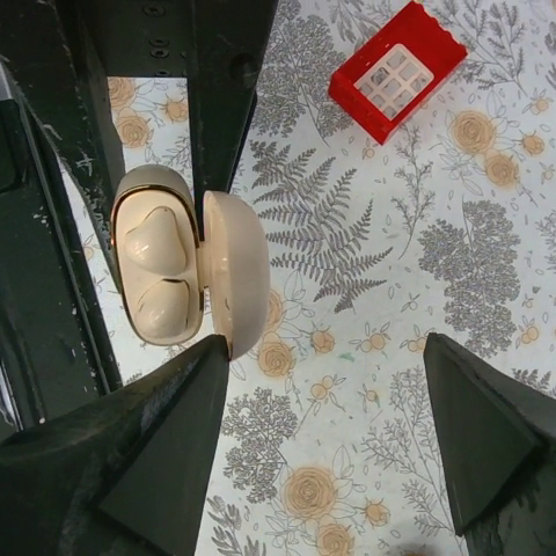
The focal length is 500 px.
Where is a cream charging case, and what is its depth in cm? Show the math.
Location: (172, 265)
Endpoints: (115, 247), (268, 275)
Span in the image = sqrt((268 - 115)^2 + (275 - 247)^2) = 156 px
Real span: about 4.2 cm
Distance from the camera = focal length * real span / span in the image = 500 * 4.2 / 156 = 13.5 cm
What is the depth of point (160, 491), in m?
0.090
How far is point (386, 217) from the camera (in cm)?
41.5
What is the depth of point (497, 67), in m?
0.441
